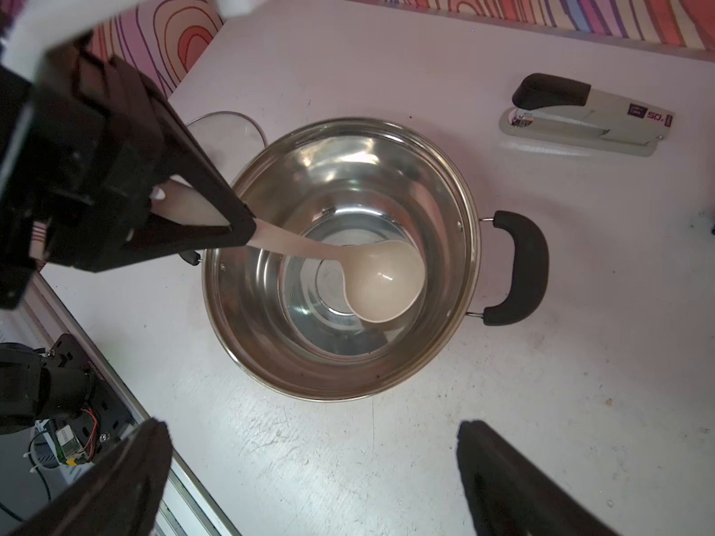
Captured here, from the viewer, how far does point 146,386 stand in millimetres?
395

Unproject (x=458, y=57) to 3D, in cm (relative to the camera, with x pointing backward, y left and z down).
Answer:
(-47.0, -14.6, -29.2)

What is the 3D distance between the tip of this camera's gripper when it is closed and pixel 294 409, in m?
0.284

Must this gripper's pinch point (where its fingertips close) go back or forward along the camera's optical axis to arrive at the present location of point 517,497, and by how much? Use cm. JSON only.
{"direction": "back", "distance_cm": 2.1}

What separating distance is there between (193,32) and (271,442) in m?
0.752

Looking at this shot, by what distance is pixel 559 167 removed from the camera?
39.1 cm

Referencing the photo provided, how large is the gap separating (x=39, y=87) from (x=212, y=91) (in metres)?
0.596

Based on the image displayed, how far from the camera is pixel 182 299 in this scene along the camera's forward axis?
1.404 feet

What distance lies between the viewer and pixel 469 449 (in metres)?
0.094

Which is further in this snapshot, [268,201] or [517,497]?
[268,201]

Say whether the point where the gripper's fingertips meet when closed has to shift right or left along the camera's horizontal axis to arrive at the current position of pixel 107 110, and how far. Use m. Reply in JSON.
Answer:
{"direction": "left", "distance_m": 0.057}

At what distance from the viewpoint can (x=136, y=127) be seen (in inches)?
3.14

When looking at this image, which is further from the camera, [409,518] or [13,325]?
[13,325]

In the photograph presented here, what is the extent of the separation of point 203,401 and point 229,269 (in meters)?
0.180

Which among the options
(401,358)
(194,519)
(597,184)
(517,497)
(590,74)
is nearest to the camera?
(517,497)

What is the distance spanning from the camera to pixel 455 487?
305 mm

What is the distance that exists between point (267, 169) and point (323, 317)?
182 mm

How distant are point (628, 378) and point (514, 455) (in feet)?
1.047

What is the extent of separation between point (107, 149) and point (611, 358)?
1.349ft

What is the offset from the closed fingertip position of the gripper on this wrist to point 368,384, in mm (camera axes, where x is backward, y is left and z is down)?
(-151, -19, 38)

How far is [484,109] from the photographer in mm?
434

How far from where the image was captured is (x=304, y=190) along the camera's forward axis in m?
0.382

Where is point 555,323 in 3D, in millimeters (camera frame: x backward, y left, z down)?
(-339, -200, 53)

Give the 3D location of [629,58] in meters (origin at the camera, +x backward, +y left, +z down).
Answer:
(-0.422, -0.334, -0.243)

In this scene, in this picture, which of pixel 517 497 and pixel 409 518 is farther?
pixel 409 518

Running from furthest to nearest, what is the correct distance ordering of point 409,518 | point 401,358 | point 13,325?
point 13,325
point 409,518
point 401,358

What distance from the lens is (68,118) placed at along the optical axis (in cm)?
6.6
